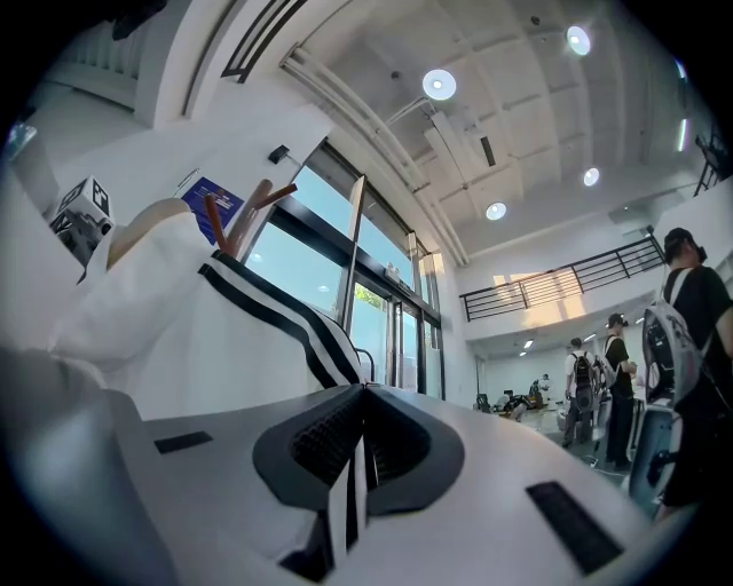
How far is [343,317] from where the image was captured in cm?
152.3

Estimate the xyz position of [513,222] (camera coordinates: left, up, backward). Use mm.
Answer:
(-4252, 2180, -3922)

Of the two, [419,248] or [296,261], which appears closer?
[296,261]

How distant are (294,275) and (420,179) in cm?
300.0

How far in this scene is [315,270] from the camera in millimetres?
1528

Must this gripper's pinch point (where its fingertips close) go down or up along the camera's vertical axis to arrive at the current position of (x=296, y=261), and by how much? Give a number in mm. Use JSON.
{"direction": "up", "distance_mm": 354}

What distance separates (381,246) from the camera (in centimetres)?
255.9

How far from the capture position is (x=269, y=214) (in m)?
1.15

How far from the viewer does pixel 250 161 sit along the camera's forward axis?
2.747 feet

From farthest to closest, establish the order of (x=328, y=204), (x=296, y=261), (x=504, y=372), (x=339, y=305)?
(x=504, y=372) → (x=328, y=204) → (x=339, y=305) → (x=296, y=261)

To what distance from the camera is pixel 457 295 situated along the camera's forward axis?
14.060ft

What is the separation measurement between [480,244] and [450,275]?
1.55 metres

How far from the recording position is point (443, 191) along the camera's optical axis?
3.72m

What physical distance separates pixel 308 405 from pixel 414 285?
3.15 metres

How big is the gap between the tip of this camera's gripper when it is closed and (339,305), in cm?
151.2

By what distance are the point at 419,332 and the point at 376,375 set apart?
3.947 ft

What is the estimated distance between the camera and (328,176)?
2063 millimetres

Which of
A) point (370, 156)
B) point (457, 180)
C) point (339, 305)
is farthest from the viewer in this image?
point (457, 180)

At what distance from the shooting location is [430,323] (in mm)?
3160

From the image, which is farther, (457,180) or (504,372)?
(504,372)

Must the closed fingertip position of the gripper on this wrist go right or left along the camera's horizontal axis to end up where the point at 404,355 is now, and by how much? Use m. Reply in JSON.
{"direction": "right", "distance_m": 0.503}

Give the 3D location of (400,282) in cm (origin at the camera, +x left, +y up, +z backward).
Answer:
(-45.0, 20.8, -236.5)

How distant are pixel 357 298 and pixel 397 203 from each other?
2.37 meters

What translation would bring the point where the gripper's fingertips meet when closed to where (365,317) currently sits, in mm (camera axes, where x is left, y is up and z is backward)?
(14, -169, -1744)

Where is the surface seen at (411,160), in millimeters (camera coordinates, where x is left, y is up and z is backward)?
(-769, 2395, -2519)

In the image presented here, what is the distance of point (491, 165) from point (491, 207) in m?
1.30

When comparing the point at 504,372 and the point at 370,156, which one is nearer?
the point at 370,156
